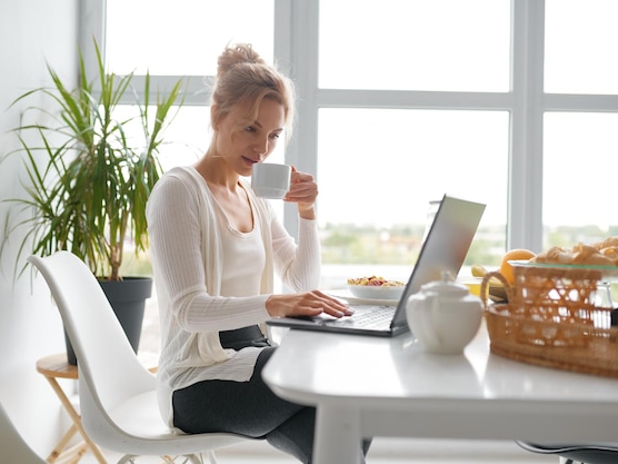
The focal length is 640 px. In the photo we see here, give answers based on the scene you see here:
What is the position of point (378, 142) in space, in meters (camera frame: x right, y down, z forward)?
(0.33, -0.42, 3.02)

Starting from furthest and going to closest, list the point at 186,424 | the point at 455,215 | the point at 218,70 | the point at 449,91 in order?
the point at 449,91 → the point at 218,70 → the point at 186,424 → the point at 455,215

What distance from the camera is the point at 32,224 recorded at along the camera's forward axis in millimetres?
2437

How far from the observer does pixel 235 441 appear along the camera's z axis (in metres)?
1.50

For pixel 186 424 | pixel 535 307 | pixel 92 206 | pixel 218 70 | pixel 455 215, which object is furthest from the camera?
pixel 92 206

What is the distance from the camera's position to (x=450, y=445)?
281 cm

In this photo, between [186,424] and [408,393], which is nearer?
[408,393]

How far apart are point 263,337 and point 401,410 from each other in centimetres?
104

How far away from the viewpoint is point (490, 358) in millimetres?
920

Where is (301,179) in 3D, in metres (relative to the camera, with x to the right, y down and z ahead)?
(-0.02, -0.15, 1.82)

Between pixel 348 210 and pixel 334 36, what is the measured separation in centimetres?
82

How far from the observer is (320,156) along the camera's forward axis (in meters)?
3.00

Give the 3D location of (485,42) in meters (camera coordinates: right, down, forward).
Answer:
(0.83, -0.89, 3.02)

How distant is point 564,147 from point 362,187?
0.97 metres

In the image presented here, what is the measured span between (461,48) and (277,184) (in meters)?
1.81

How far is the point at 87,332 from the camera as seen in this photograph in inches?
63.7

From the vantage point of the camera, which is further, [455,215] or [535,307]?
[455,215]

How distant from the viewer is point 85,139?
2451mm

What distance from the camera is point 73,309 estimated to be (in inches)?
61.6

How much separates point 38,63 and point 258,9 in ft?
3.42

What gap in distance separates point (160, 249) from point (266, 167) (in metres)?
0.32

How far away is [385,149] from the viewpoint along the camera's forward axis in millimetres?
3026

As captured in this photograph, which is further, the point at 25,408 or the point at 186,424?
the point at 25,408
